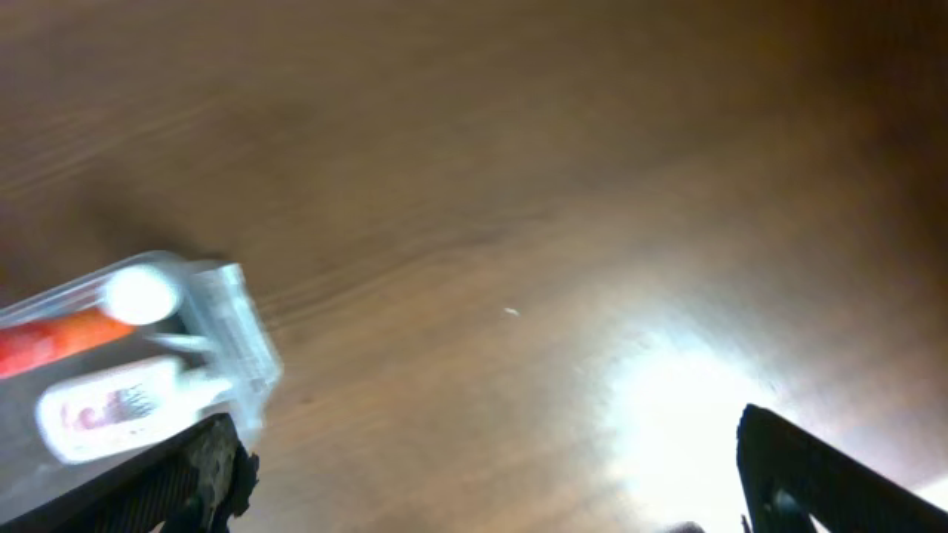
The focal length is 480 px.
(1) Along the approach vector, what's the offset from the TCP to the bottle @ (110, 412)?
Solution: Around 19.5 centimetres forward.
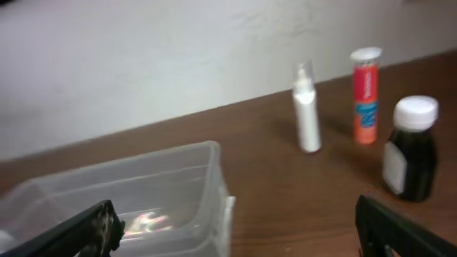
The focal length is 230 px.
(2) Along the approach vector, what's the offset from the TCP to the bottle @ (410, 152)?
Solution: Around 12.7 centimetres forward.
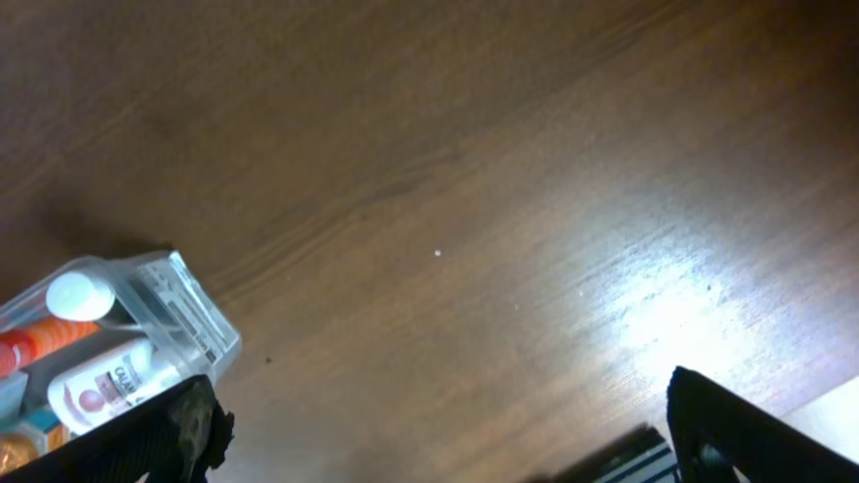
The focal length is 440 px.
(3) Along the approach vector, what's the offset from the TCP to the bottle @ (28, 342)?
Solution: Around 17.2 centimetres forward.
